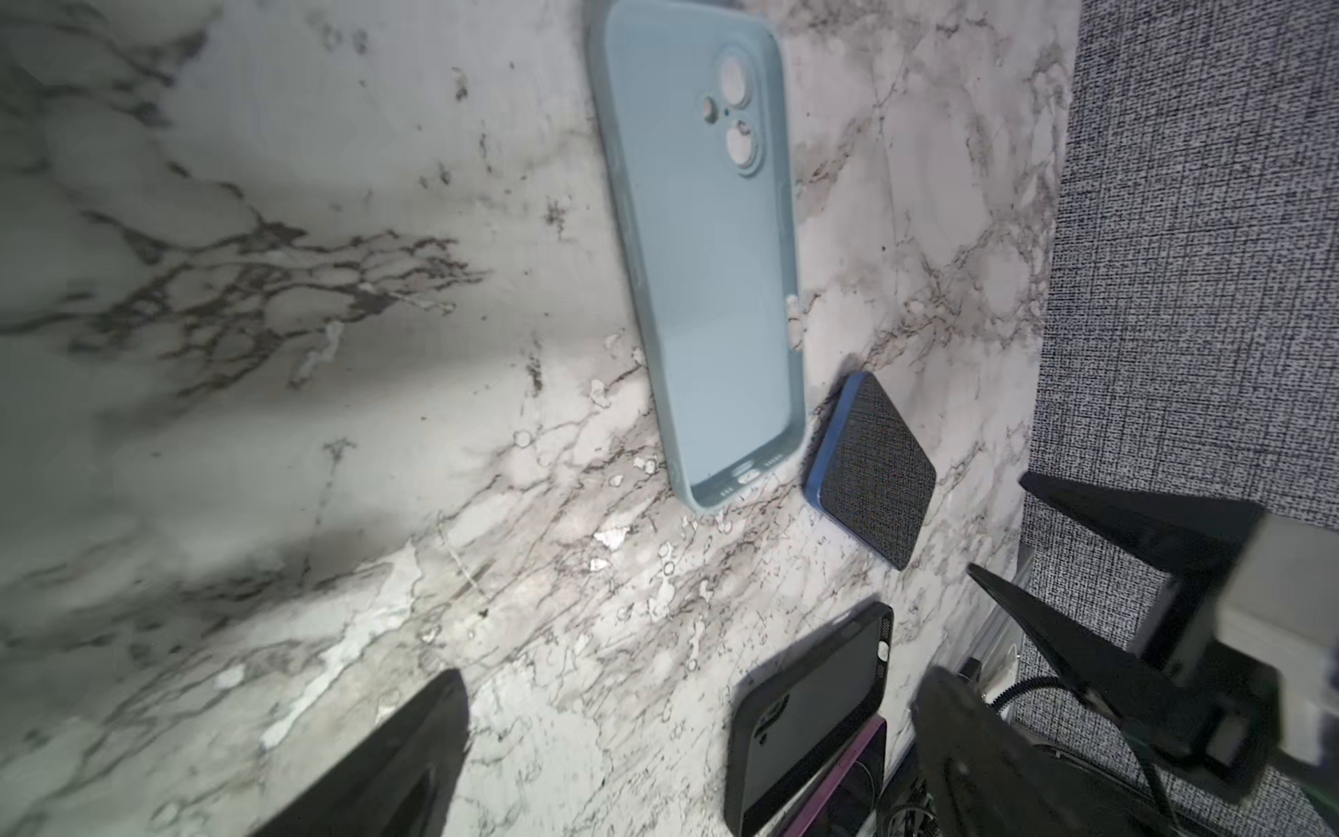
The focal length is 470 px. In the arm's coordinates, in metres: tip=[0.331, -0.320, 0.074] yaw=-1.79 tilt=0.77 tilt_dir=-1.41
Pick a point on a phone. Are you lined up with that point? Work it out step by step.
Phone: pixel (797, 719)
Where the gripper would land if lowered straight down: (534, 573)
Error right in the image ≈ 0.140 m
Error up in the image ≈ -0.130 m
Image right, in the arm's axes = (cos(yaw), sin(yaw)) = (cos(-1.79), sin(-1.79)) = (-0.217, -0.976)
Image up, in the arm's axes = (-sin(yaw), cos(yaw)) = (0.976, -0.217)
Move = error right * image right + error up * image up = 0.140 * (-0.217, -0.976) + (-0.130) * (0.976, -0.217) = (-0.157, -0.108) m
New position = tip + move = (0.331, -0.320) + (-0.157, -0.108) = (0.174, -0.428) m
Length of the move = sqrt((-0.157)^2 + (-0.108)^2) = 0.191 m
Lined up (within 0.02 m)? 0.191 >= 0.02, so no
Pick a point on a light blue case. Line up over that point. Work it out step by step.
Light blue case: pixel (704, 207)
Where the gripper would land if lowered straight down: (534, 573)
Error right in the image ≈ 0.068 m
Error up in the image ≈ 0.106 m
Image right, in the arm's axes = (cos(yaw), sin(yaw)) = (cos(-1.79), sin(-1.79)) = (-0.217, -0.976)
Image up, in the arm's axes = (-sin(yaw), cos(yaw)) = (0.976, -0.217)
Move = error right * image right + error up * image up = 0.068 * (-0.217, -0.976) + 0.106 * (0.976, -0.217) = (0.089, -0.089) m
New position = tip + move = (0.331, -0.320) + (0.089, -0.089) = (0.420, -0.409) m
Length of the move = sqrt(0.089^2 + (-0.089)^2) = 0.126 m
Lined up to begin with (within 0.02 m)? 0.126 >= 0.02, so no
